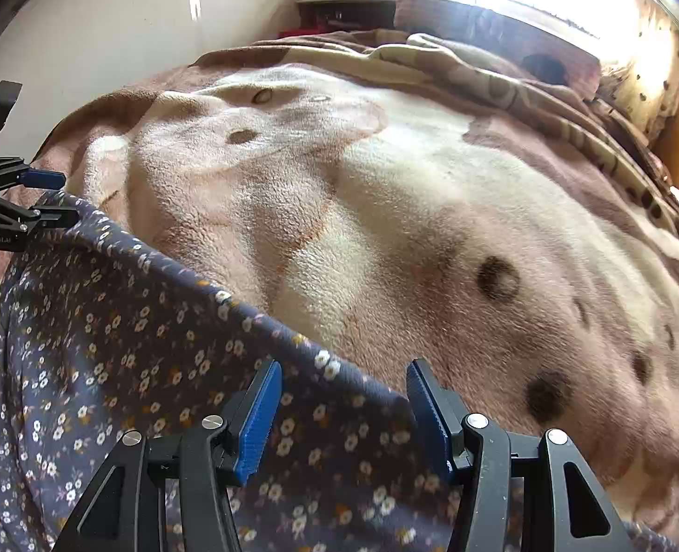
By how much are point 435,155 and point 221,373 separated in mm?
267

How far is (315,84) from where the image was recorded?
0.365 m

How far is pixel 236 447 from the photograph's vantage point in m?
0.067

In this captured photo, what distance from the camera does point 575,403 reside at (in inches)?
4.71

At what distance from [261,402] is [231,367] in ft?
0.194

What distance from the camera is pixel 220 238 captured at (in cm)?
19.4

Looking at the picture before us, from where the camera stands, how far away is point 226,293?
14.1 cm

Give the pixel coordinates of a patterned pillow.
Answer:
(497,32)

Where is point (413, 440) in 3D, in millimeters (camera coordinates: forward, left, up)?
(110, -33, -74)

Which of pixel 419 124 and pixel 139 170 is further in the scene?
pixel 419 124

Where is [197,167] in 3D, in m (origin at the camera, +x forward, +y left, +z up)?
(0.242, 0.139, 0.108)

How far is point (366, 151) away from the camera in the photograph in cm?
24.7

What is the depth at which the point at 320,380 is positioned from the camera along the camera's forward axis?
124 millimetres

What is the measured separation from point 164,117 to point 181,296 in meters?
0.331

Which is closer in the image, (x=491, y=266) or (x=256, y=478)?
(x=256, y=478)

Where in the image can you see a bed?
(592, 175)

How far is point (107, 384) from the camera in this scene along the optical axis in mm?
126

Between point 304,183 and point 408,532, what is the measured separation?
24.7cm

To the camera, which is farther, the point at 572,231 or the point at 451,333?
the point at 572,231
